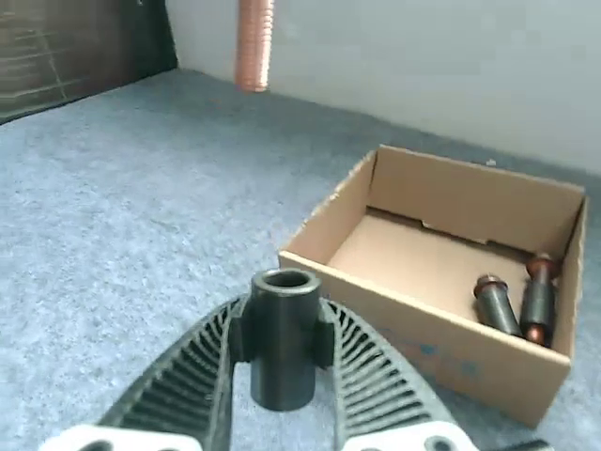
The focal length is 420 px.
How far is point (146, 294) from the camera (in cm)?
29.8
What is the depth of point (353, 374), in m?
0.090
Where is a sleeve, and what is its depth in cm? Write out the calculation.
Location: (283, 349)
Endpoints: (281, 269), (281, 411)
Size in the image = 411 − 269 = 142 px
Physical size ≈ 3.8 cm
Depth = focal length × physical size ÷ size in the image = 420 × 3.8 ÷ 142 = 11.2 cm
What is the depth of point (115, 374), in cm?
24.6
